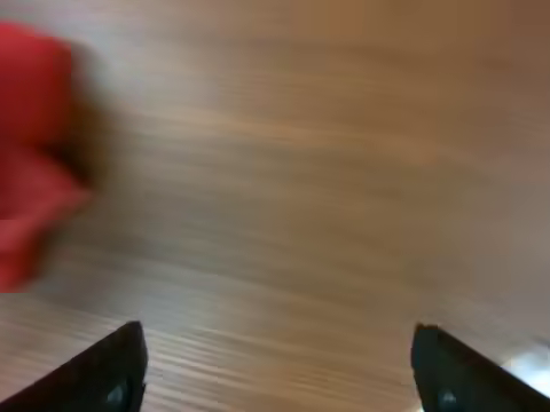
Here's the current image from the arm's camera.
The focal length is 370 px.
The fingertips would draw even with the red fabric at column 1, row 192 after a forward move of 13.4 cm.
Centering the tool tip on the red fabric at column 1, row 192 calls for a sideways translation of 17.5 cm left.
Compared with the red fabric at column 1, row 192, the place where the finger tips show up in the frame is lower.
